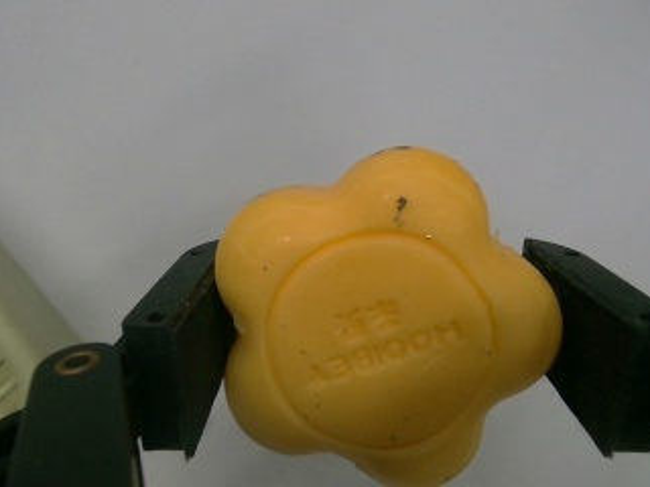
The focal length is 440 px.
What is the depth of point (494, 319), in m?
0.070
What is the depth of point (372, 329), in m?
0.068
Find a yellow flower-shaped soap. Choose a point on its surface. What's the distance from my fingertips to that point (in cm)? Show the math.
Where the fingertips would meet: at (368, 272), depth ~ 11.4 cm
Yellow flower-shaped soap: at (395, 313), depth ~ 6.8 cm
Ahead = object depth - fingertip depth = 6.8 - 11.4 = -4.6 cm
Right of the fingertips ~ 0.0 cm
Down from the fingertips ~ 0.3 cm
Distance = sqrt(ahead**2 + right**2 + down**2) = sqrt((-4.6)**2 + 0.0**2 + 0.3**2) = 4.6 cm
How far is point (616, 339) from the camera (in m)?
0.069
